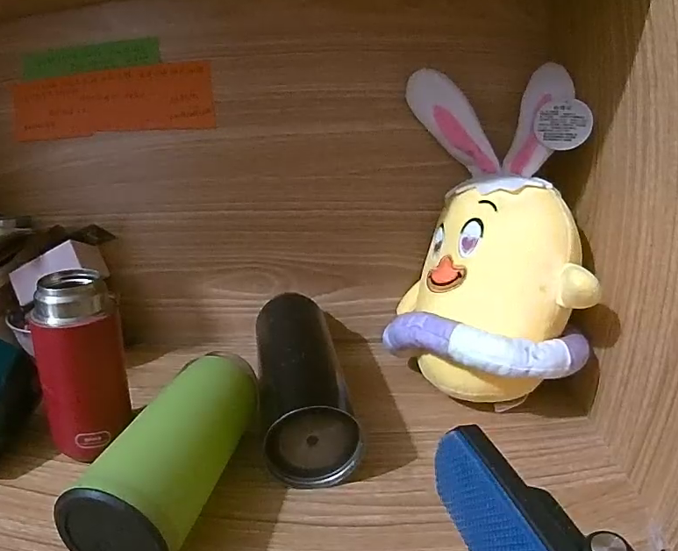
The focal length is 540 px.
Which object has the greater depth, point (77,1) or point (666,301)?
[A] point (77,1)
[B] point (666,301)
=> A
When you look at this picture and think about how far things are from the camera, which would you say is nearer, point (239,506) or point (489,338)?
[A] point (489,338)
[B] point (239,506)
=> B
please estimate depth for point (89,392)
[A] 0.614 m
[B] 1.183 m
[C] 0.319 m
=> C
